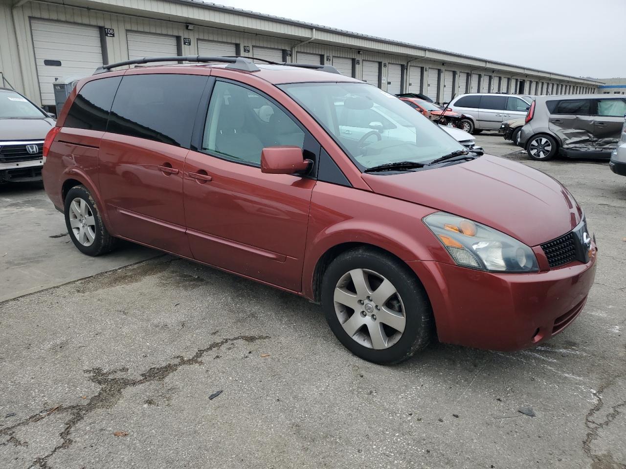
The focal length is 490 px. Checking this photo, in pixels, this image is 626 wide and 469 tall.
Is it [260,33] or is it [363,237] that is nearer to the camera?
[363,237]

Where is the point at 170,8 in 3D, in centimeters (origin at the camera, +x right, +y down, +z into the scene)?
(-427, -678, 1475)

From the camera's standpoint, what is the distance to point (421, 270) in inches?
103

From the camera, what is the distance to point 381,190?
2.81m

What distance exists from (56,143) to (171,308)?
87.5 inches

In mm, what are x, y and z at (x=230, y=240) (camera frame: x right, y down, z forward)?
(-582, 39, 3453)

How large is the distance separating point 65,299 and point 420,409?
9.30 ft

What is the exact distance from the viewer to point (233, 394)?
8.74 feet

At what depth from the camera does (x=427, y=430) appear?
2400 millimetres

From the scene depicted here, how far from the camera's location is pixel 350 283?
9.72 ft

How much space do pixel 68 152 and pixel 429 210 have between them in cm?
351

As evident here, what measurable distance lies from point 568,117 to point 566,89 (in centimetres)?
6516

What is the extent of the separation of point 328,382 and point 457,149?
1.97 metres

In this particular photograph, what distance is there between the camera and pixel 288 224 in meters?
3.11

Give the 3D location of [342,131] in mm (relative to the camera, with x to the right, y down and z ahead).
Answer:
(192, -672, 3195)

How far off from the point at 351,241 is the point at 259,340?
3.19 ft

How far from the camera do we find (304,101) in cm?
326

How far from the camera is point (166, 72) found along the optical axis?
3957mm

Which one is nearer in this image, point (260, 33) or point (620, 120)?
point (620, 120)

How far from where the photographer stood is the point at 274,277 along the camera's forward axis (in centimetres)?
332

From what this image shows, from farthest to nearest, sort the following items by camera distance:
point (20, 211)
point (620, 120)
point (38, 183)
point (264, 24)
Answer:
point (264, 24) > point (620, 120) > point (38, 183) > point (20, 211)

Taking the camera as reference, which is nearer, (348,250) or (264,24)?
(348,250)

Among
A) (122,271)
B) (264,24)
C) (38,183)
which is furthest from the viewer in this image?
(264,24)
